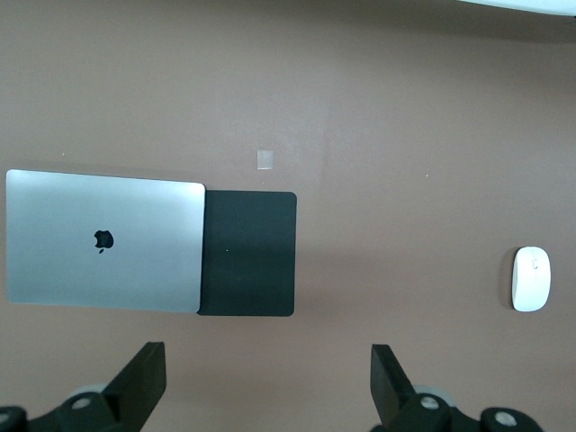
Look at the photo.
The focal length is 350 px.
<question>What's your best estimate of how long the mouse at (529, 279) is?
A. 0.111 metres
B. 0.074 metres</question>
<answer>A. 0.111 metres</answer>
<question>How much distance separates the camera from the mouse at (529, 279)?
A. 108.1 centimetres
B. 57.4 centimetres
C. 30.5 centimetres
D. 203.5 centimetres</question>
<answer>B. 57.4 centimetres</answer>
